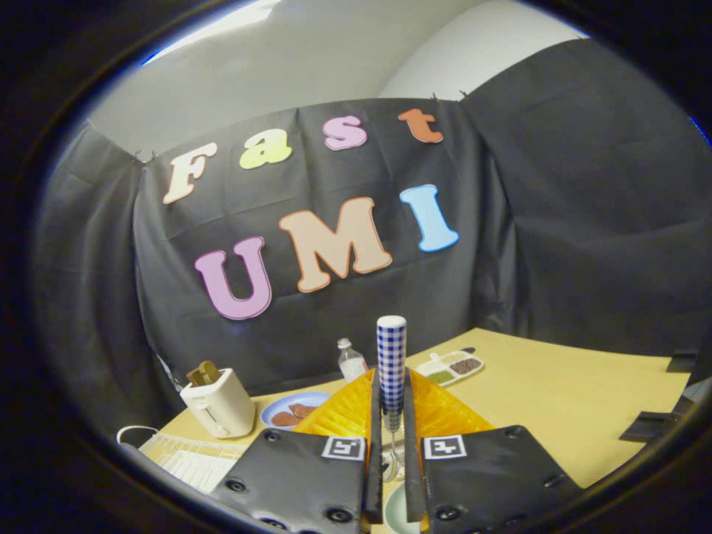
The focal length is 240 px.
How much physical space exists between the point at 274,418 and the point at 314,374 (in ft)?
1.223

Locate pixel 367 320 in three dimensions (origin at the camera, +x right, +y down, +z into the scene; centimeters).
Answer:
(4.0, 23.0, 88.7)

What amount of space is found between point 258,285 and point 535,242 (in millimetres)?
1143

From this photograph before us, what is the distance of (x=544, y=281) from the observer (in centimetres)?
81.3

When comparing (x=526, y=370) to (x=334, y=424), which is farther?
(x=526, y=370)

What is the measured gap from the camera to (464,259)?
918mm

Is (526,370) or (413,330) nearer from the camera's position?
(526,370)

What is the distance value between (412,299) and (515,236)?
0.596 metres

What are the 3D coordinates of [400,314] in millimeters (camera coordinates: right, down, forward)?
(165, 210, 899)

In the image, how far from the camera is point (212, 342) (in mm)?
799

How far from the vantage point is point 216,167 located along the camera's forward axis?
2.915ft

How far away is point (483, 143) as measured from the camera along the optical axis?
0.976 metres

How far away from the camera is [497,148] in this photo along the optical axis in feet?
2.950

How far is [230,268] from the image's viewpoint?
848 mm

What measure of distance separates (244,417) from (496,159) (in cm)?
148.6

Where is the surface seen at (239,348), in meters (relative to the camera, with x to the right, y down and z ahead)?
(-0.463, 0.350, 0.817)

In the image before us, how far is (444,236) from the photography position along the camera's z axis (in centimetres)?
95.2

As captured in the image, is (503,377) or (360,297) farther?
(360,297)

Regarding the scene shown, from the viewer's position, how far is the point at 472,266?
35.89 inches

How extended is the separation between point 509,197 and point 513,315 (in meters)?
0.627

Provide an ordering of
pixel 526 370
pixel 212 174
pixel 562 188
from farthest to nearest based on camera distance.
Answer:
pixel 212 174 → pixel 562 188 → pixel 526 370

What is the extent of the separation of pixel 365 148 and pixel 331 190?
29.7 cm

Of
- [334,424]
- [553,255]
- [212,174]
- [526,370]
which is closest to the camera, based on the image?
[334,424]
